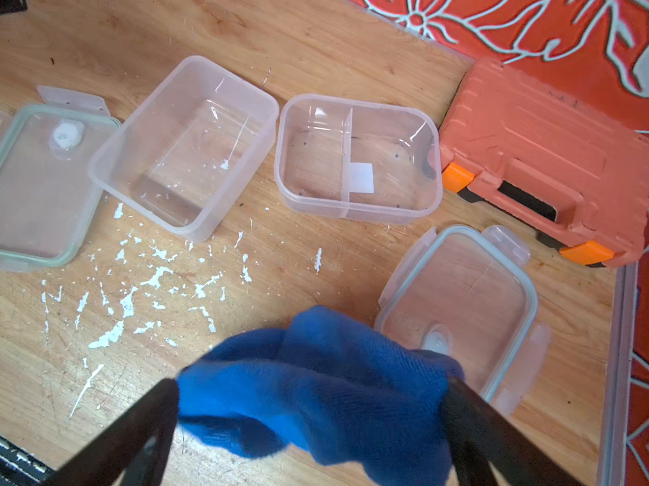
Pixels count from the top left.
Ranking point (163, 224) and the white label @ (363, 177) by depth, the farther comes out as the white label @ (363, 177).
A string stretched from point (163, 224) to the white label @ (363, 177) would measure 262 millimetres.
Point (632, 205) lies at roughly 364 millimetres from the camera.
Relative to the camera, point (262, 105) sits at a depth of 352 millimetres.
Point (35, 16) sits 378 millimetres from the camera.
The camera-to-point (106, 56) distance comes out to 378 millimetres.
